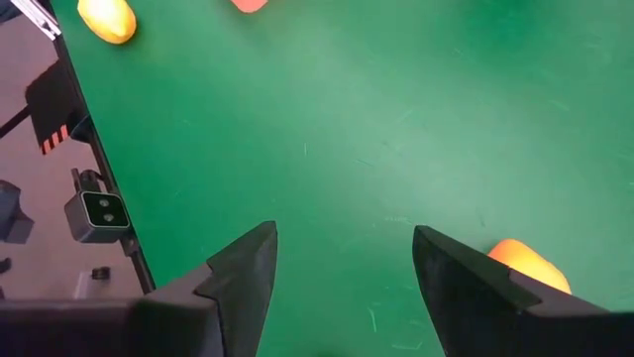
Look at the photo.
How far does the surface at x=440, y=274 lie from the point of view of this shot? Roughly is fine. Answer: 87 millimeters.
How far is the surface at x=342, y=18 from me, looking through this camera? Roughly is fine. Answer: 320 millimeters.
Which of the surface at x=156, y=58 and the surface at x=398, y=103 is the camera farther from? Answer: The surface at x=156, y=58.
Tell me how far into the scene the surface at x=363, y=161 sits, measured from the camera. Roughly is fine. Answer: 284 millimeters.
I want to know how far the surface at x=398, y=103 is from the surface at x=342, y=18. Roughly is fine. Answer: 111 millimeters.
